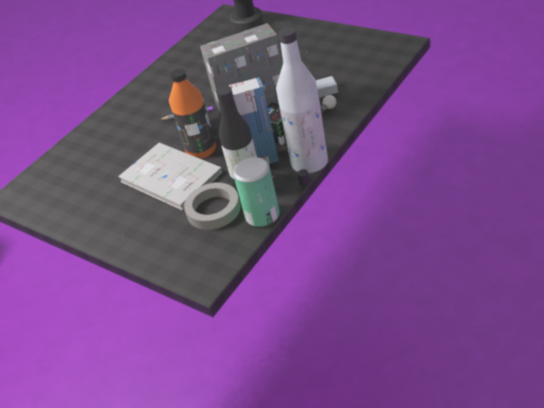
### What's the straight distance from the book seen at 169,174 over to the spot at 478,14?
Approximately 2.30 meters

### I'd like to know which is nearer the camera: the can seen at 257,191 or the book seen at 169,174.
The can

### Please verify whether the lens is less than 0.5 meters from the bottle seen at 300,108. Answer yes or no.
No

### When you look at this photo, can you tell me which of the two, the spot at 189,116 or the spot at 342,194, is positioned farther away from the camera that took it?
The spot at 342,194

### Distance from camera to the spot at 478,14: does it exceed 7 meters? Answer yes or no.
No

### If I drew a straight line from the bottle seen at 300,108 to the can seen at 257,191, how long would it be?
Approximately 0.18 meters

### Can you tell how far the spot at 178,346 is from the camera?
Approximately 2.16 meters

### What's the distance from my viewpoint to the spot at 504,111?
Approximately 2.72 meters

